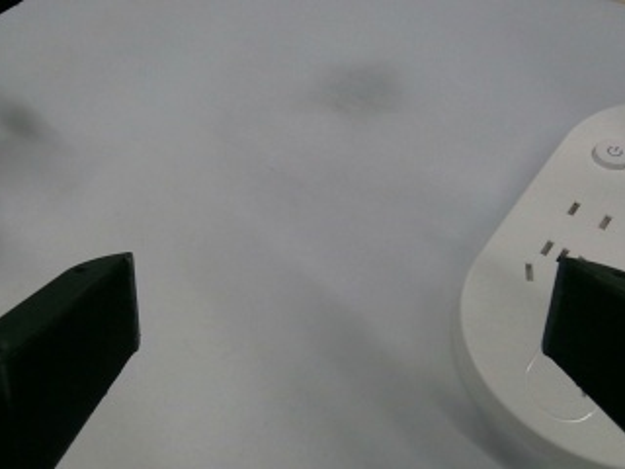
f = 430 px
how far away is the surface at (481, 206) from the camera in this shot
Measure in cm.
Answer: Roughly 22.7 centimetres.
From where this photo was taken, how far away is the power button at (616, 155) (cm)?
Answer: Roughly 19.3 centimetres.
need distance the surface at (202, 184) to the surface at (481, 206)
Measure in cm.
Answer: Roughly 16.7 centimetres.
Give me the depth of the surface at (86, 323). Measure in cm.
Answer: Roughly 7.2 centimetres.
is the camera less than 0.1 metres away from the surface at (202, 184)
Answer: Nope.
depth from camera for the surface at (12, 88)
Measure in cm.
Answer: Roughly 37.3 centimetres.
